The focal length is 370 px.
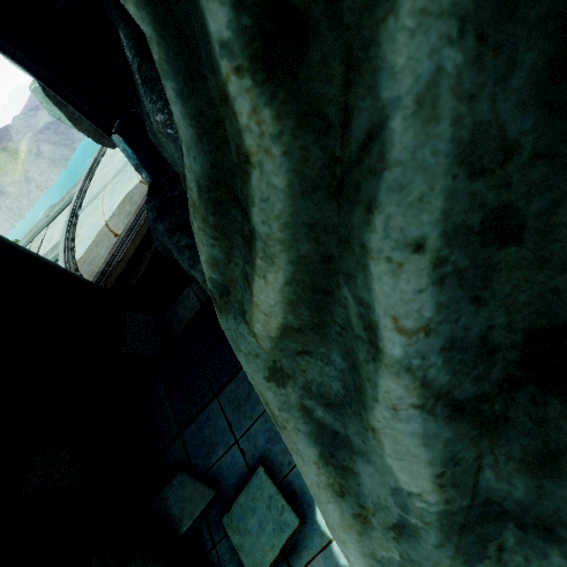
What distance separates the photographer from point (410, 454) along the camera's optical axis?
28.3 inches

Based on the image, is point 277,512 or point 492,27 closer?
point 492,27

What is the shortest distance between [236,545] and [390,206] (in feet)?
15.4

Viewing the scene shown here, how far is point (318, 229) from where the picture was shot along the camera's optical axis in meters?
0.63

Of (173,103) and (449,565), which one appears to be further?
(449,565)

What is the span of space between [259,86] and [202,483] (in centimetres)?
518

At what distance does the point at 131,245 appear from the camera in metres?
7.97

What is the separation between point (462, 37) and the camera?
0.41 metres

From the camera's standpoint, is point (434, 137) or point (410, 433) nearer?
point (434, 137)

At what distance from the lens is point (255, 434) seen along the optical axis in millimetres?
4782

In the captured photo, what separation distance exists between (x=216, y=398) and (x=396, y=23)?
556 cm

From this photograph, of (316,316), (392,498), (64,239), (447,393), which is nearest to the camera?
(447,393)

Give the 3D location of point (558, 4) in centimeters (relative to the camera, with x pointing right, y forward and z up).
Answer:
(28, 38, 28)

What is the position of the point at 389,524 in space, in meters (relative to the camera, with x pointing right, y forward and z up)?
(0.23, 0.85, -0.54)

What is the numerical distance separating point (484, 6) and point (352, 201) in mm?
260

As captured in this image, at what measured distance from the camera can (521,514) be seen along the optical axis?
0.74 metres

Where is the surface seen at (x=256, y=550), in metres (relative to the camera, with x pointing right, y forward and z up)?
(-0.29, 3.94, -2.78)

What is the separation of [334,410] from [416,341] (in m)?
0.38

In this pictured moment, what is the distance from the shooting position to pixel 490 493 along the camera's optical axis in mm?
747

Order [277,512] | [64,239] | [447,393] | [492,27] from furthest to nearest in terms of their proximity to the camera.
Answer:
[64,239] > [277,512] > [447,393] > [492,27]

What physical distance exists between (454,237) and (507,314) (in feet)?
0.62

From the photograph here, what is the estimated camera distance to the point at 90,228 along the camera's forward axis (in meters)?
9.96

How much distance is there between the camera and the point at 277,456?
14.6 ft
